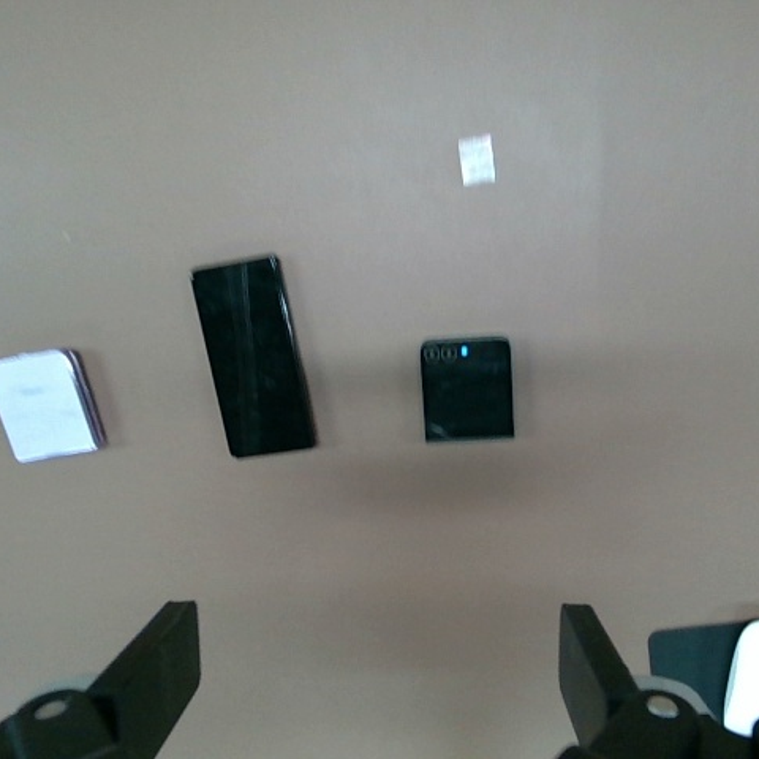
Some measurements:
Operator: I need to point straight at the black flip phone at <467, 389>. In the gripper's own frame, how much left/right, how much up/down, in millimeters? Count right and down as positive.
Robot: (47, -32)
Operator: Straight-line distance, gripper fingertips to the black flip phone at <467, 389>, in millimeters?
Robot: 324
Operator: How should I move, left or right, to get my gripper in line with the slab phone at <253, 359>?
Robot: left
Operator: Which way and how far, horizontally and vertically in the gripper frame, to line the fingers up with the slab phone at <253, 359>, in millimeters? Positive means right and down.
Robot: (-122, -55)
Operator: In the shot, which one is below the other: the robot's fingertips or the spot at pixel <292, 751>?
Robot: the spot at pixel <292, 751>
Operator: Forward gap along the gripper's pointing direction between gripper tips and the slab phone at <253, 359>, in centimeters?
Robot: 33.0
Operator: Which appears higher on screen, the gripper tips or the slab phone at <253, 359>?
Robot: the slab phone at <253, 359>
